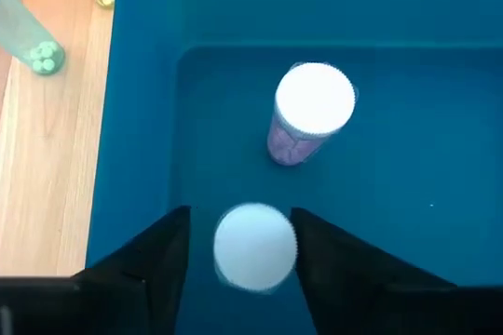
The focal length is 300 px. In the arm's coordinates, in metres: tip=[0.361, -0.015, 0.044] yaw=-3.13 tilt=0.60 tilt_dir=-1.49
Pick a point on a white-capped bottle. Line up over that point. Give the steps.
White-capped bottle: at (255, 247)
Going straight down, the gripper lands at: (242, 223)
Gap right in the image ~ 0.004 m
Gap up in the image ~ -0.008 m
Image right, in the arm's axes = (cos(yaw), sin(yaw)) = (cos(-3.13), sin(-3.13)) = (-1.000, -0.012)
Image up, in the arm's axes = (-sin(yaw), cos(yaw)) = (0.012, -1.000)
Move = gap right * image right + gap up * image up = 0.004 * (-1.000, -0.012) + (-0.008) * (0.012, -1.000) = (-0.004, 0.008) m
Goal = tip + move = (0.361, -0.015) + (-0.004, 0.008) = (0.357, -0.007) m
Length of the move = sqrt((-0.004)**2 + 0.008**2) = 0.009 m
Lined up before the move (within 0.02 m)? 0.009 < 0.02, so yes
